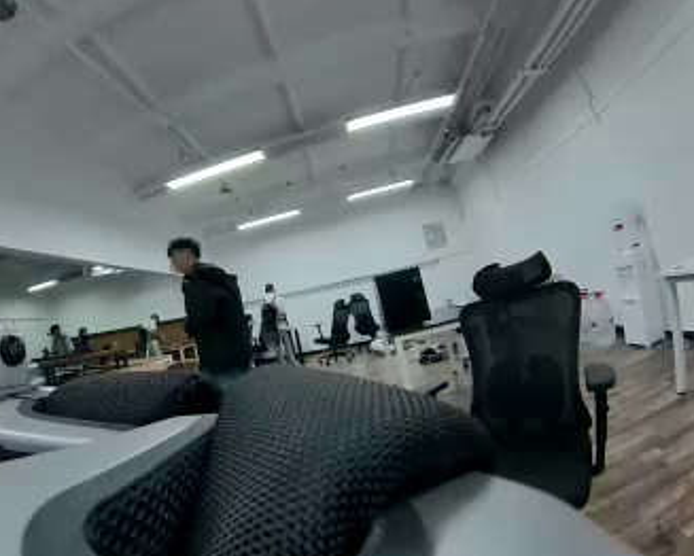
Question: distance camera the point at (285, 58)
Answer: ~2.96 m

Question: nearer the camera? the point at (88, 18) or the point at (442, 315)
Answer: the point at (88, 18)

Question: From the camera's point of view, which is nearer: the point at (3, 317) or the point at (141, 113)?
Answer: the point at (141, 113)

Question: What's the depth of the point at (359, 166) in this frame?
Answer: ~5.98 m

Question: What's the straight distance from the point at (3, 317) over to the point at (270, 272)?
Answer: ~5.35 m

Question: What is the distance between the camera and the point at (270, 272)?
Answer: ~6.00 m

